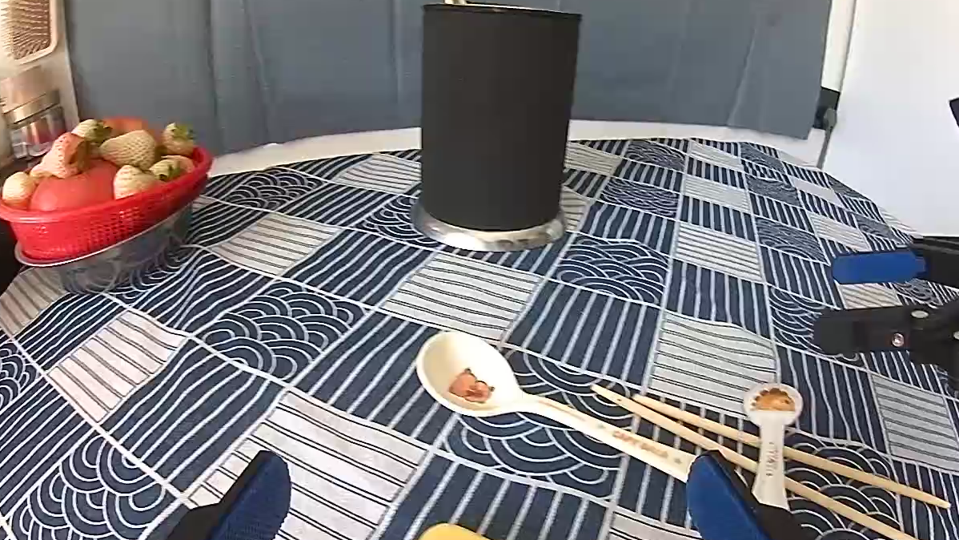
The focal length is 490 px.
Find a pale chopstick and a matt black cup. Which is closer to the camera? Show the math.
Pale chopstick: pixel (636, 409), depth ~ 22.0 cm
Matt black cup: pixel (498, 68), depth ~ 26.8 cm
Depths: 22.0 < 26.8
Closer to the camera: pale chopstick
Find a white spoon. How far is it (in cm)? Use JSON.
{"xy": [449, 354], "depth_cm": 22.6}
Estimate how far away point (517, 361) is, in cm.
24.1
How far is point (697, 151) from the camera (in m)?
0.578
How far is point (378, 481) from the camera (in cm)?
18.1
